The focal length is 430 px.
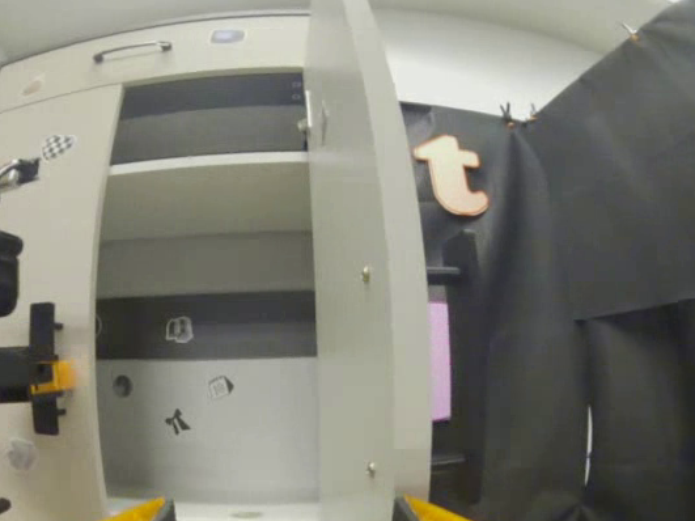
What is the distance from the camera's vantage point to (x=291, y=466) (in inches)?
23.07

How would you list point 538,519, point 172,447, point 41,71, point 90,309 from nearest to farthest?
1. point 90,309
2. point 41,71
3. point 172,447
4. point 538,519

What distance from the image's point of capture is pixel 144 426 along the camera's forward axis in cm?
57.9

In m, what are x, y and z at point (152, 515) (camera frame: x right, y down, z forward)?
(-0.065, 0.097, 0.107)

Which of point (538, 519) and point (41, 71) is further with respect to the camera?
point (538, 519)

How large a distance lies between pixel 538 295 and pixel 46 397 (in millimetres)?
1057

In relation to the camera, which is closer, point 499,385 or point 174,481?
point 174,481

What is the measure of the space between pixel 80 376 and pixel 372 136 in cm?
36.7

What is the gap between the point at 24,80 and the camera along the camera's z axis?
0.443m

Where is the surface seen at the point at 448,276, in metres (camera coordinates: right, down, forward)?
(0.047, 0.007, 0.191)

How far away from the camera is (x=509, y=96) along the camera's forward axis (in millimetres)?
1230

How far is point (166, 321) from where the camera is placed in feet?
2.076

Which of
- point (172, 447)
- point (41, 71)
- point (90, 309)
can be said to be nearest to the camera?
point (90, 309)

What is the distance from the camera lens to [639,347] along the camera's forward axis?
79.3cm

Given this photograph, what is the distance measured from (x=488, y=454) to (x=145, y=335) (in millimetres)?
850

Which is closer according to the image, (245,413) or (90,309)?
(90,309)

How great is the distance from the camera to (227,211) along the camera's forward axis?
1.904ft

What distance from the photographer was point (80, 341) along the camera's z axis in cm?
34.8

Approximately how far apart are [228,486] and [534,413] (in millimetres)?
769

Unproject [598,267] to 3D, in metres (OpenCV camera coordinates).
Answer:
(0.628, -0.015, 0.918)

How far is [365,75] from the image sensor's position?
0.189 m

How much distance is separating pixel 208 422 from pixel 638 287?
3.128 feet

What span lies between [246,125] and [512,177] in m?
0.798
